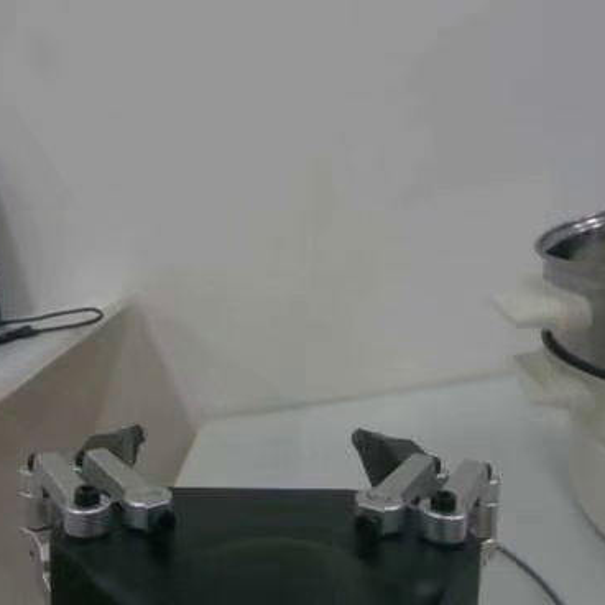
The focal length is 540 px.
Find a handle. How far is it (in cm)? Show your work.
Pixel: (543, 308)
Edges: (493, 299), (590, 309)
Apparent span = sqrt((590 - 493)^2 + (309 - 299)^2) = 98 px
Real span ≈ 6.5 cm
Depth = focal length * real span / apparent span = 540 * 6.5 / 98 = 35.8 cm
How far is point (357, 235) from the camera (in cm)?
69.8
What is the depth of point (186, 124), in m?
0.702
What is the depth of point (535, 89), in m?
0.632
